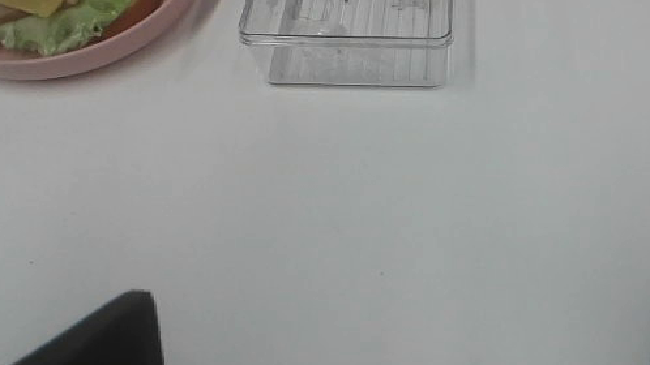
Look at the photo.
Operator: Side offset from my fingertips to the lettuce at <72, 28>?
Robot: 21.3cm left.
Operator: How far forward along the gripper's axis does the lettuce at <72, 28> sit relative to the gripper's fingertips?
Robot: 34.5cm.
